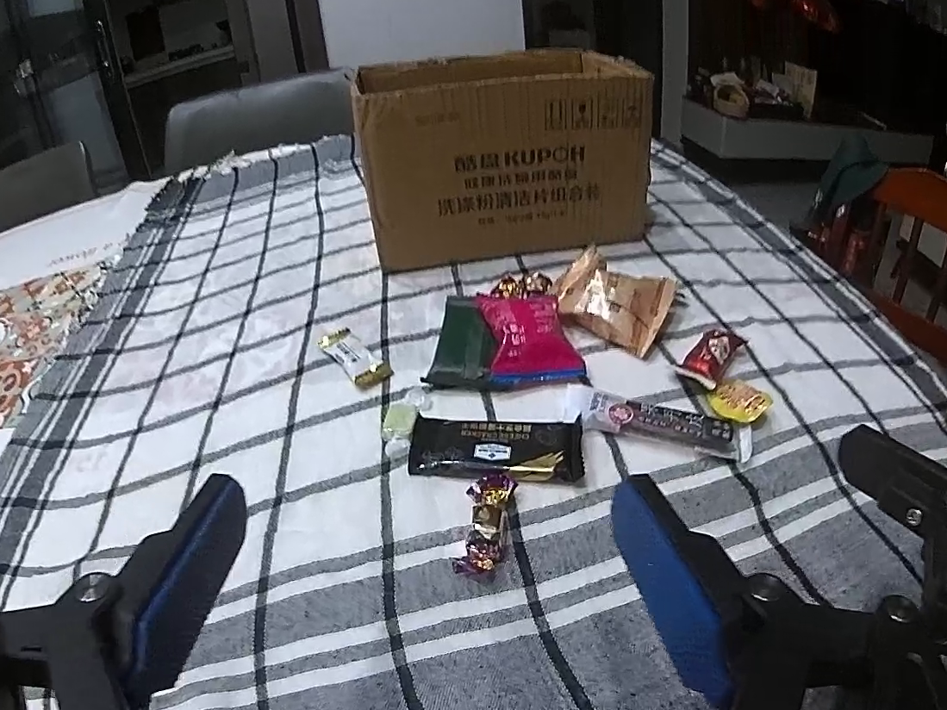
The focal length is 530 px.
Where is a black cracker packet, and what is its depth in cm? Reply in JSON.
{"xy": [527, 450], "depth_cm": 26.7}
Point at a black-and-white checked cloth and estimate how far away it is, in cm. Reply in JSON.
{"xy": [364, 706], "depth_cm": 17.7}
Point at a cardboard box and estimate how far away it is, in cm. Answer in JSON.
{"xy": [518, 150], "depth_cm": 37.7}
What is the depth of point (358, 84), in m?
0.399
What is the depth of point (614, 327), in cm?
32.8
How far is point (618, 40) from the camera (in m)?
2.849
